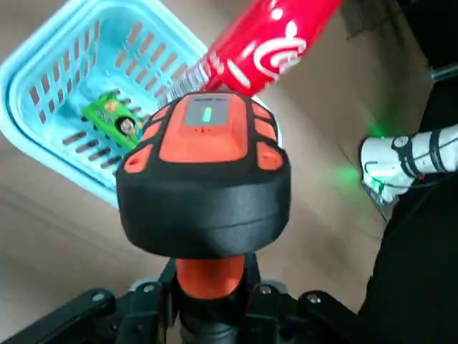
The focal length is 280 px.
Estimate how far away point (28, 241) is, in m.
0.40
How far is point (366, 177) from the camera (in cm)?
84.5
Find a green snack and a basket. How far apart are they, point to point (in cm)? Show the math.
Green snack: pixel (109, 115), depth ≈ 44.1 cm
Basket: pixel (99, 46), depth ≈ 39.7 cm
Offset in the image plane ≈ 8.9 cm
Depth offset = 44.1 - 39.7 = 4.4 cm
Straight-line distance = √(offset in the image plane² + depth offset²) = √(8.9² + 4.4²) = 9.9 cm
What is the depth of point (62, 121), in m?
0.43
